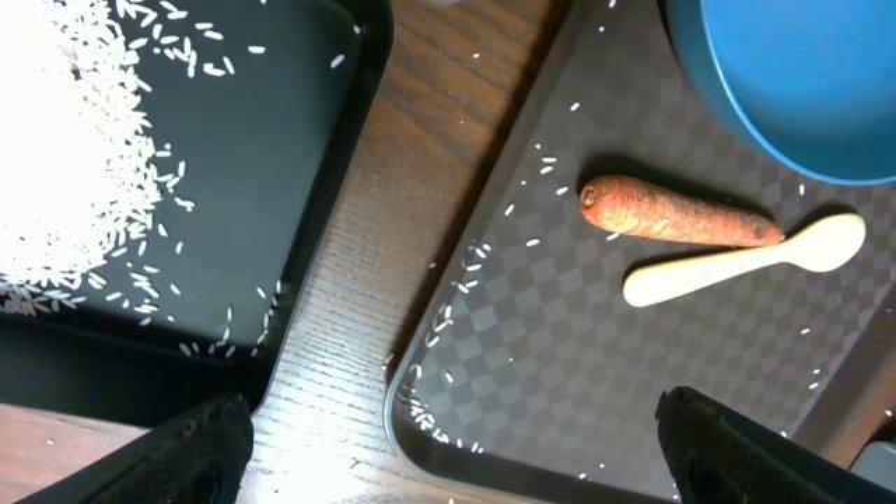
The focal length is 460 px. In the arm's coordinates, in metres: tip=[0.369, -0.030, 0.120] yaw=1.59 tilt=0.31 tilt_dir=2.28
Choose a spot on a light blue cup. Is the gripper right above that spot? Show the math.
Light blue cup: pixel (788, 60)
Spot straight below the gripper: (384, 255)
Offset right in the image ~ 0.204 m
Offset up in the image ~ 0.094 m
Image right, in the arm's axes = (cos(yaw), sin(yaw)) = (cos(1.59), sin(1.59)) = (-0.019, 1.000)
Image up, in the arm's axes = (-sin(yaw), cos(yaw)) = (-1.000, -0.019)
Move = offset right * image right + offset up * image up = 0.204 * (-0.019, 1.000) + 0.094 * (-1.000, -0.019) = (-0.098, 0.202) m
New position = tip + move = (0.369, -0.030) + (-0.098, 0.202) = (0.271, 0.172) m
Length of the move = sqrt((-0.098)**2 + 0.202**2) = 0.225 m
Lined up (within 0.02 m)? 0.225 >= 0.02, so no
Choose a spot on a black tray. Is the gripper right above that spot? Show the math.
Black tray: pixel (564, 359)
Spot straight below the gripper: (384, 255)
Offset right in the image ~ 0.097 m
Offset up in the image ~ -0.064 m
Image right, in the arm's axes = (cos(yaw), sin(yaw)) = (cos(1.59), sin(1.59)) = (-0.019, 1.000)
Image up, in the arm's axes = (-sin(yaw), cos(yaw)) = (-1.000, -0.019)
Move = offset right * image right + offset up * image up = 0.097 * (-0.019, 1.000) + (-0.064) * (-1.000, -0.019) = (0.062, 0.098) m
New position = tip + move = (0.369, -0.030) + (0.062, 0.098) = (0.431, 0.068) m
Length of the move = sqrt(0.062**2 + 0.098**2) = 0.116 m
Lined up (within 0.02 m)? 0.116 >= 0.02, so no
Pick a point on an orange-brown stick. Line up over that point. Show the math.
Orange-brown stick: pixel (630, 207)
Spot straight below the gripper: (384, 255)
Offset right in the image ~ 0.106 m
Offset up in the image ~ 0.025 m
Image right, in the arm's axes = (cos(yaw), sin(yaw)) = (cos(1.59), sin(1.59)) = (-0.019, 1.000)
Image up, in the arm's axes = (-sin(yaw), cos(yaw)) = (-1.000, -0.019)
Move = offset right * image right + offset up * image up = 0.106 * (-0.019, 1.000) + 0.025 * (-1.000, -0.019) = (-0.027, 0.106) m
New position = tip + move = (0.369, -0.030) + (-0.027, 0.106) = (0.342, 0.076) m
Length of the move = sqrt((-0.027)**2 + 0.106**2) = 0.109 m
Lined up before moving (within 0.02 m)? 0.109 >= 0.02, so no
